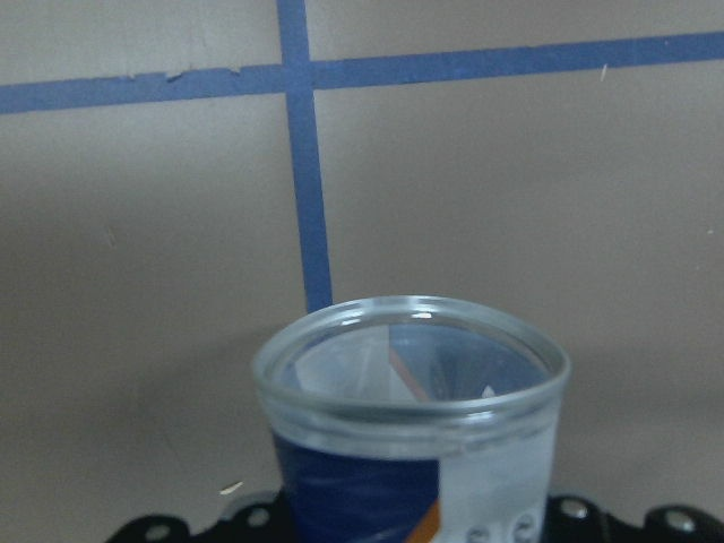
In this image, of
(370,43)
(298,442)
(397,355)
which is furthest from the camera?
(397,355)

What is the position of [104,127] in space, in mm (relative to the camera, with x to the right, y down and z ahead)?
(-91, -51, 184)

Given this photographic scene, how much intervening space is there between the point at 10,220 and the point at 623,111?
222mm

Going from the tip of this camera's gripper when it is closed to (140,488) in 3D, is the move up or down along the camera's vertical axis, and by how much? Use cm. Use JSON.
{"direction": "down", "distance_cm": 2.4}

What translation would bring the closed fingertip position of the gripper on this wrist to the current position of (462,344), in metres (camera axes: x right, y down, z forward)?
(0.025, -0.031, 0.038)

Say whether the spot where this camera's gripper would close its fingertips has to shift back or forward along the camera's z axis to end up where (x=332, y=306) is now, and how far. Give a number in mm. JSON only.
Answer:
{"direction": "forward", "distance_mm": 32}

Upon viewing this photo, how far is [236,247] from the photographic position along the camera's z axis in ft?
0.621

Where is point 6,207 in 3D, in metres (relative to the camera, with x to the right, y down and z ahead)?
(-0.128, -0.023, 0.187)

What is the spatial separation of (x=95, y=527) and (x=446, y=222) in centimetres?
17.6

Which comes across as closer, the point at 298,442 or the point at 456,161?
the point at 298,442

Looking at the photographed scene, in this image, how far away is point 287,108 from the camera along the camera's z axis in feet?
0.605

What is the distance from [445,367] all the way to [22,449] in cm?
16.3

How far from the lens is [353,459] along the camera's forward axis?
12.8 centimetres

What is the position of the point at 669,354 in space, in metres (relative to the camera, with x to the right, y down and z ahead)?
(0.114, 0.030, 0.196)

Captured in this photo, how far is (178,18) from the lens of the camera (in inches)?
7.11

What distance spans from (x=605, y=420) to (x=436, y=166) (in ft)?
0.377

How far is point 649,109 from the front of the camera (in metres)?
0.186

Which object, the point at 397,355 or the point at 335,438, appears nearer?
the point at 335,438

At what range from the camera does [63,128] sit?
0.184m

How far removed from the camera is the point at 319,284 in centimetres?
19.1

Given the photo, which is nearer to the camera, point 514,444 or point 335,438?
point 335,438

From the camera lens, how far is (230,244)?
0.189m

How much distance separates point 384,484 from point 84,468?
0.135 meters

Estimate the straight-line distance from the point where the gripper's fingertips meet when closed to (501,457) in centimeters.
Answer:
3.9

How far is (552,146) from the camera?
187 mm

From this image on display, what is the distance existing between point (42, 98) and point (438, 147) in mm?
140

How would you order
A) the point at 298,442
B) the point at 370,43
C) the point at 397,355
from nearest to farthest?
1. the point at 298,442
2. the point at 370,43
3. the point at 397,355
